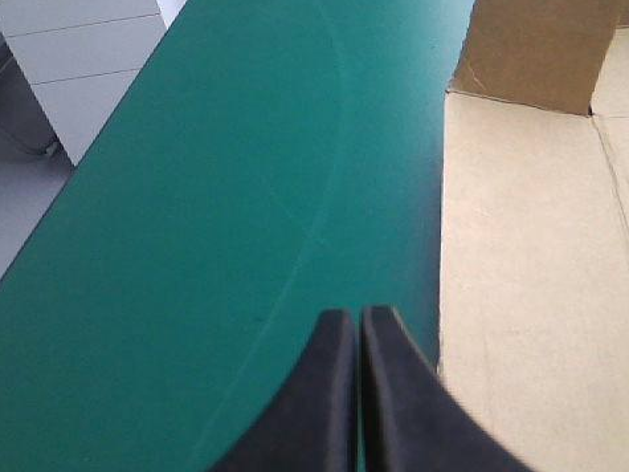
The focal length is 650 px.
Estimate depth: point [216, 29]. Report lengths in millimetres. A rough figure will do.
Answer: 618
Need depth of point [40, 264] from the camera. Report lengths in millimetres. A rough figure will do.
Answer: 422
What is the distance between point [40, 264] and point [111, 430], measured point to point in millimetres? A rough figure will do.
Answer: 142
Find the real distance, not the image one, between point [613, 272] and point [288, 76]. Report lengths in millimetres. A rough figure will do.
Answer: 305
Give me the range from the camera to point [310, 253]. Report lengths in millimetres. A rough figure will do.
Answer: 381
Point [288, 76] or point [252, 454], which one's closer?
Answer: point [252, 454]
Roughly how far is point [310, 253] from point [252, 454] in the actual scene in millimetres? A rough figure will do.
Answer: 305
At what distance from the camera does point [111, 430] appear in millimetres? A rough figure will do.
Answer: 325
